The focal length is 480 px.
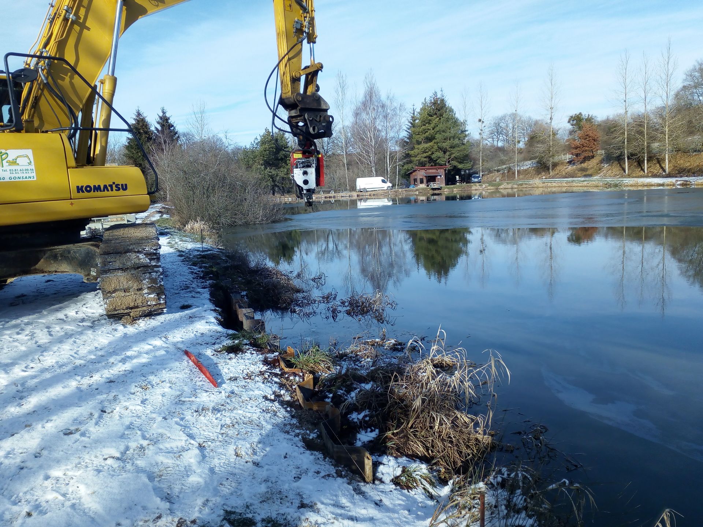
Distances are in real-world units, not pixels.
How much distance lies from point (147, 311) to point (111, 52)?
3.79m

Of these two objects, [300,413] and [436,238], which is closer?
[300,413]

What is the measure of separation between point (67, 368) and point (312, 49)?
6.01 metres

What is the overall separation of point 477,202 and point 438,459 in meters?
31.1

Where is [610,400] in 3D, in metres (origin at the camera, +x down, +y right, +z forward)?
(1.43, 2.71, 5.04)

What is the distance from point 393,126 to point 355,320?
5792 cm

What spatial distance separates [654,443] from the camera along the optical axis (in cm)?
430

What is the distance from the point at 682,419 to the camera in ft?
15.1

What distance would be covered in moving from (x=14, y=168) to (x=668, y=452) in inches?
298

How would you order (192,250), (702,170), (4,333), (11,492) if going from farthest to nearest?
(702,170) > (192,250) > (4,333) > (11,492)

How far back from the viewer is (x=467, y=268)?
38.1 ft

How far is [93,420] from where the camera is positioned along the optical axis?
4.16m

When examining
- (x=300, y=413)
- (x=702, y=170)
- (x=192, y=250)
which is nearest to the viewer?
(x=300, y=413)

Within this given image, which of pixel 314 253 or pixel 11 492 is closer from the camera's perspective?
pixel 11 492

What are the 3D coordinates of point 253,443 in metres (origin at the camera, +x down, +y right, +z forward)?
(1.52, -0.82, 4.05)

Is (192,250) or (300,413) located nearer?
(300,413)

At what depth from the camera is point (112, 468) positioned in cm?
355

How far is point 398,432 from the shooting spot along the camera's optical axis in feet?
14.8

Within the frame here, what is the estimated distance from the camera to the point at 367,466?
3760 mm

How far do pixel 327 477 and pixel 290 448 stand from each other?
1.51 ft

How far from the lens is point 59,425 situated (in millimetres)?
4047

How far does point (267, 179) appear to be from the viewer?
1800 inches

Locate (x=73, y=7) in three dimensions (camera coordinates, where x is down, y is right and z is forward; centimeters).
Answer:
(-355, -385, 668)
